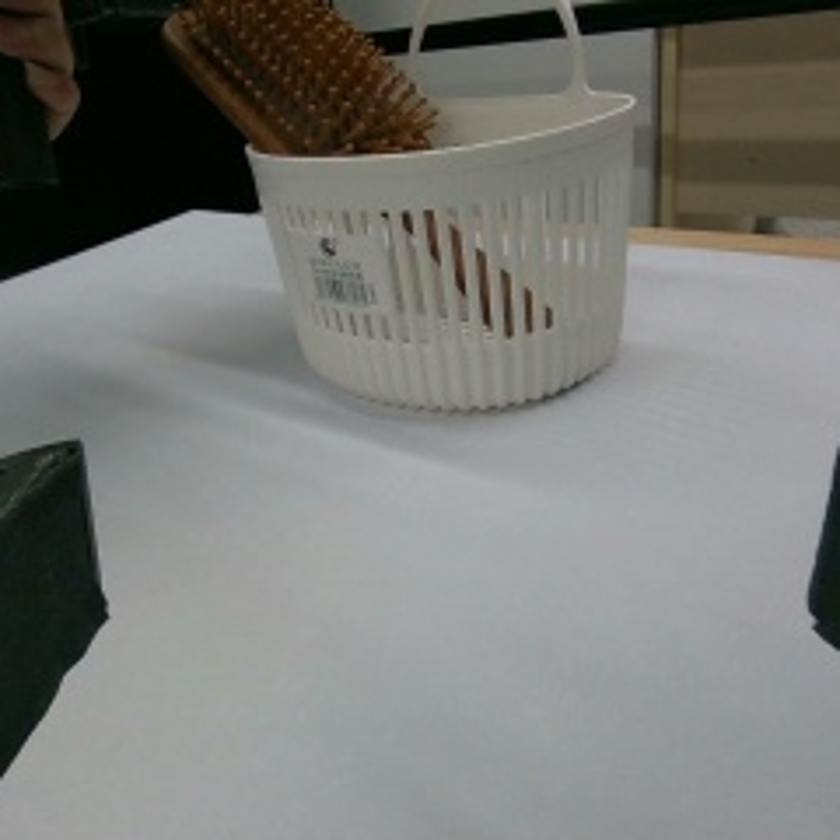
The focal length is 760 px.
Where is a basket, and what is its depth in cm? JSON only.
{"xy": [449, 246], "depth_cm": 26.4}
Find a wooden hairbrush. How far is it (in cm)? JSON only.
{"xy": [299, 78], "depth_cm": 32.5}
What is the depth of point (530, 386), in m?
0.294
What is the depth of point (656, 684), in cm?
17.6
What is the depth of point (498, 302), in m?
0.276
